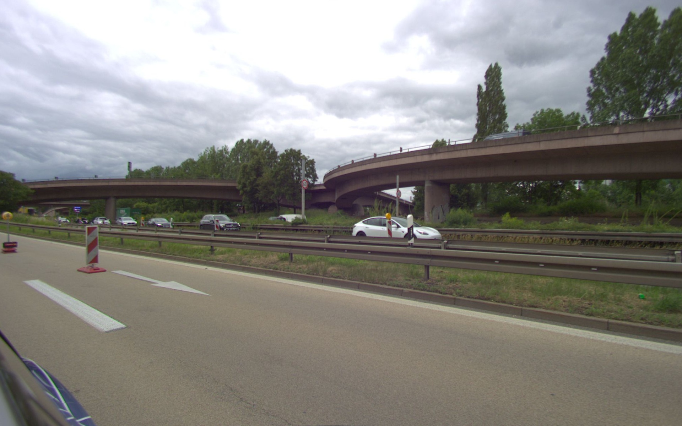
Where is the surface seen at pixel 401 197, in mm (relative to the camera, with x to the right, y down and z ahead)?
(6452, -1391, 34841)

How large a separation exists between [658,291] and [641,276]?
1.39 meters

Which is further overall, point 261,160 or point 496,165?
point 261,160

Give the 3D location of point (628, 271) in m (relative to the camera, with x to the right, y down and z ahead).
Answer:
(3.90, 0.77, 4.73)

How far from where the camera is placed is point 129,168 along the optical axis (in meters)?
67.3

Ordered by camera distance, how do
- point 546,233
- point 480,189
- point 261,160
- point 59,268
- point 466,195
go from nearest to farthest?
point 59,268
point 546,233
point 480,189
point 466,195
point 261,160

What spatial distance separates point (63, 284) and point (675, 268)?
10994 mm

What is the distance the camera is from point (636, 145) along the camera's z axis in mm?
23227

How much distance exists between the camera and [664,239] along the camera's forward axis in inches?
487

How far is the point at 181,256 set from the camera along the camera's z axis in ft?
41.0

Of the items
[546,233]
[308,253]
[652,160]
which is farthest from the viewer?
[652,160]

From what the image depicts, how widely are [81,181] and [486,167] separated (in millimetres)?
70098

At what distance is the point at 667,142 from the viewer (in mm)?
22035

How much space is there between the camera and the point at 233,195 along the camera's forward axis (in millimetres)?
76107

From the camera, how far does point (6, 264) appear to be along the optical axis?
38.7 feet

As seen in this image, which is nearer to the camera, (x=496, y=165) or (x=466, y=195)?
(x=496, y=165)

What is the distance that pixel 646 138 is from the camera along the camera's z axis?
21.9 meters

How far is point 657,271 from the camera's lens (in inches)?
182

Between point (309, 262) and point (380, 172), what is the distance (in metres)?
36.5

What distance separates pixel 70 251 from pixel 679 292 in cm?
2013

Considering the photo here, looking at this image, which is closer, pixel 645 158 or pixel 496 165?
pixel 645 158

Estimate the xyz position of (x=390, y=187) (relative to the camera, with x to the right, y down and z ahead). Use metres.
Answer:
(7.36, -3.09, 47.40)

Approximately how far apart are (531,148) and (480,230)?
45.7 ft
